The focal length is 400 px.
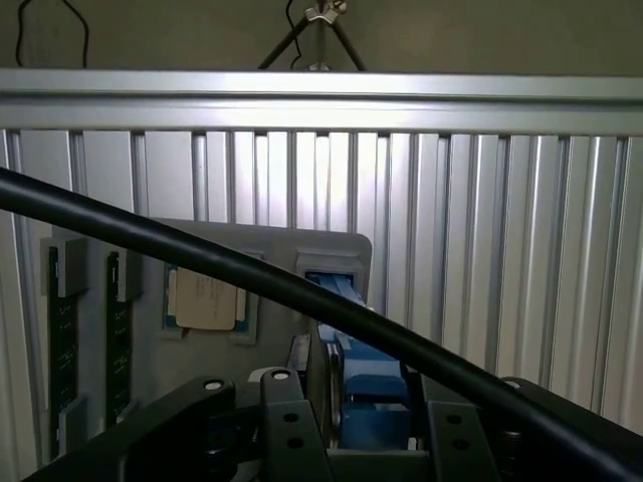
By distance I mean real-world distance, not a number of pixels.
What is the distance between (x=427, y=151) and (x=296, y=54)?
751 millimetres

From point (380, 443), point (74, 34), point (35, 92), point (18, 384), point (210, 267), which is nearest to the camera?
point (210, 267)

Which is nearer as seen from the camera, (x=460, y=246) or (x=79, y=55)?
(x=460, y=246)

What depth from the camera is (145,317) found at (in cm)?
25.5

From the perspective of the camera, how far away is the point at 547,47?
109.1 centimetres

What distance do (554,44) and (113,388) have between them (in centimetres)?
132.2

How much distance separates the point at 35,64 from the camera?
1037 millimetres

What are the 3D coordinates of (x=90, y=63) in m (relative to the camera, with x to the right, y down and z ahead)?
(-0.614, -0.485, 1.042)

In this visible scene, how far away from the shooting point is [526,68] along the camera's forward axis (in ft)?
3.590

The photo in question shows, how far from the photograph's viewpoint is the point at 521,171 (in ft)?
0.860

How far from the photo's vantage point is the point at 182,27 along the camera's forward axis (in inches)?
41.33

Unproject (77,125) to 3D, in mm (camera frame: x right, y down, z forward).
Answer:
(-155, -77, 249)

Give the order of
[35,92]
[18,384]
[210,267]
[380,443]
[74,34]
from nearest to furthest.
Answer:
[210,267], [380,443], [35,92], [18,384], [74,34]

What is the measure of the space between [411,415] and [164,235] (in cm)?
7.7

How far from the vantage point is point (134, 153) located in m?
0.255

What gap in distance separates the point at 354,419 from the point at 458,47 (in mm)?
1205

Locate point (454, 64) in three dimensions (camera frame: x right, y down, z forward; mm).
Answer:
(370, -501, 1088)

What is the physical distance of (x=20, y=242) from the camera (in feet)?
0.848

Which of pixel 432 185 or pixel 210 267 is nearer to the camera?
pixel 210 267

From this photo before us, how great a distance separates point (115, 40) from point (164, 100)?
3.342 ft

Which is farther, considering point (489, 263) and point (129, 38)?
point (129, 38)

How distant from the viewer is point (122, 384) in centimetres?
25.4

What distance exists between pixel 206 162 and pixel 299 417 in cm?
20.6
